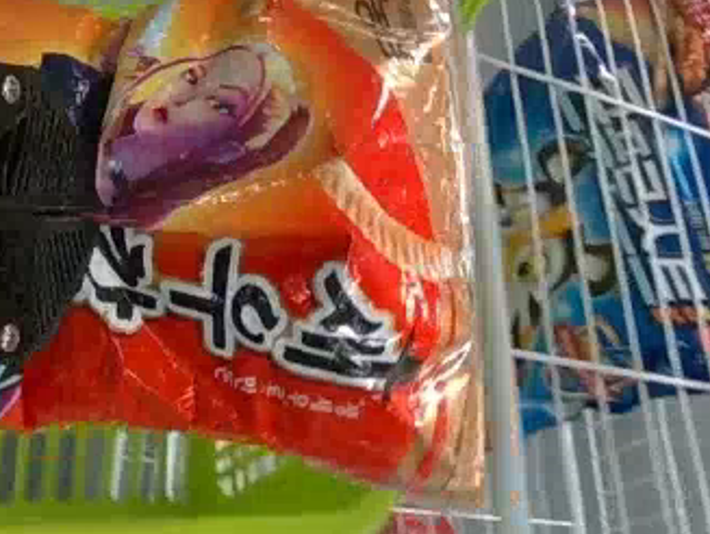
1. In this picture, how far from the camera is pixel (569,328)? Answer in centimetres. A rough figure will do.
52
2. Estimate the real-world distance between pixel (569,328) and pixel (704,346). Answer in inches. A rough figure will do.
3
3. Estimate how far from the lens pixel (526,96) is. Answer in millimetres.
573
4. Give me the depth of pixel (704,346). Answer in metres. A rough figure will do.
0.48
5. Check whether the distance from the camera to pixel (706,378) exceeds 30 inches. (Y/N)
N
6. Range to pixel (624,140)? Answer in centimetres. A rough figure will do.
53
